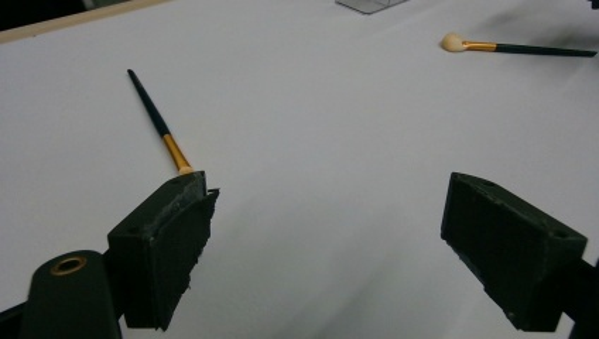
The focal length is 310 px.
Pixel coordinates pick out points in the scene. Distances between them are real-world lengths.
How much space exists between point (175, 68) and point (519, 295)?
29.9 cm

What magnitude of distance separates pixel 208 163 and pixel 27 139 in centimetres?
13.1

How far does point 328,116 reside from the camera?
0.244m

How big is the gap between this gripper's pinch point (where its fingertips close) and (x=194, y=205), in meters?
0.049

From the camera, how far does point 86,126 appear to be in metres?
0.225

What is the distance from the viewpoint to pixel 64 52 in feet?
0.974

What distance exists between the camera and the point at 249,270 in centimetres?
15.7

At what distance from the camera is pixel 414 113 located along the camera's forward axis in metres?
0.251

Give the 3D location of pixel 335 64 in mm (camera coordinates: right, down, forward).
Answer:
(35, -103, 300)

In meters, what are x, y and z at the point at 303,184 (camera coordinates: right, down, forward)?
(0.002, 0.009, 0.197)

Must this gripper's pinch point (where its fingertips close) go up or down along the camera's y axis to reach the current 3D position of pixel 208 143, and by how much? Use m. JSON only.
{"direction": "up", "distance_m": 0.026}

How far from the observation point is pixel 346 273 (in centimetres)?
15.8

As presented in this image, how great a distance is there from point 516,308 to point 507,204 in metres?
0.024

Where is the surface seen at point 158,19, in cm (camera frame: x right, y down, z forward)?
(-16.6, -17.8, 36.0)

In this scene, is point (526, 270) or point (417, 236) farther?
point (417, 236)

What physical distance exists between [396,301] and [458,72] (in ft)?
0.794

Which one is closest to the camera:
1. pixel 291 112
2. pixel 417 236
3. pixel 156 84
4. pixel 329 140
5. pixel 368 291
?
pixel 368 291

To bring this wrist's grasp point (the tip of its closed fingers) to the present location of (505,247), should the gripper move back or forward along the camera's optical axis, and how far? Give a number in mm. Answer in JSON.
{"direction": "back", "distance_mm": 39}

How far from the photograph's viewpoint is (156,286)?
0.214 feet

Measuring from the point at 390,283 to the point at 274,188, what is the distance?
0.086m

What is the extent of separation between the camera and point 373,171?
207 mm

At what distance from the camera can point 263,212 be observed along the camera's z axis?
0.181 meters

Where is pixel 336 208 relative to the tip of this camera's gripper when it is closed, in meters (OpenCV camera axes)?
(0.013, 0.016, 0.072)

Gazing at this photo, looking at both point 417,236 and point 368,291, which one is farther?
point 417,236

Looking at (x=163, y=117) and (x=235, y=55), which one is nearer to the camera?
(x=163, y=117)

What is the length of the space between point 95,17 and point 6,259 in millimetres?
380

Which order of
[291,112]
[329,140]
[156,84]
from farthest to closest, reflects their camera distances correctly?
[156,84], [291,112], [329,140]
